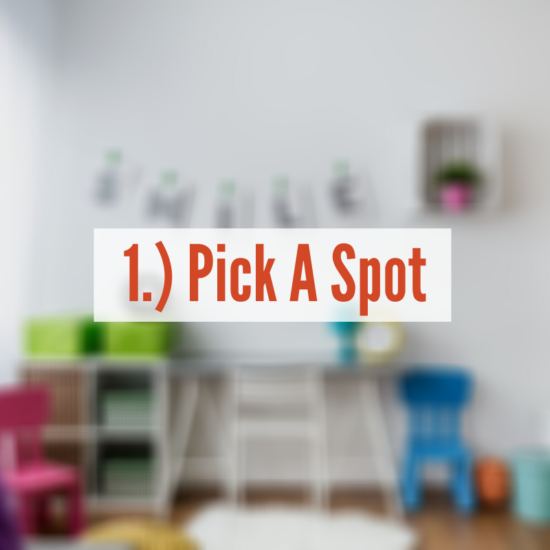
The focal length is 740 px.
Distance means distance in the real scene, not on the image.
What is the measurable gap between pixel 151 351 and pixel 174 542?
4.40 feet

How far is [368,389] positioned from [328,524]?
2.59ft

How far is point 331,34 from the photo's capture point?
3.90 meters

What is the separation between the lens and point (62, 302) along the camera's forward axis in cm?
391

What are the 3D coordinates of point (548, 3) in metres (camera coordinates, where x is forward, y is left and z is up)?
(3.87, -1.43, 1.42)

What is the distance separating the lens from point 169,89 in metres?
3.92

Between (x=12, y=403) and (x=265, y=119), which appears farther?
(x=265, y=119)

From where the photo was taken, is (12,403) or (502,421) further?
(502,421)

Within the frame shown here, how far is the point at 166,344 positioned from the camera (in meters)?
3.59

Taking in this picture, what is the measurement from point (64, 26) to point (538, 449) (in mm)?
3297

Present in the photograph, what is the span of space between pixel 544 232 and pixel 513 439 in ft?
3.56

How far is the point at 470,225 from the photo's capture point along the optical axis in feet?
12.6

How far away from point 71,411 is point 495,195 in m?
2.34

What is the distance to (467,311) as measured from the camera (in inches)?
152

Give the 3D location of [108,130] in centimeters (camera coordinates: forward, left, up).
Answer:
(392, 88, 76)

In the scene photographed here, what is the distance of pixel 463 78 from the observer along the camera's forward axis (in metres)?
3.87

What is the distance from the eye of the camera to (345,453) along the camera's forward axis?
3865mm

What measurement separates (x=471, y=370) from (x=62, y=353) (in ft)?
6.75

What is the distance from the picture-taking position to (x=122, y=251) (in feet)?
12.8

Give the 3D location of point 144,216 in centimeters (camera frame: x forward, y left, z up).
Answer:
(391, 69, 31)
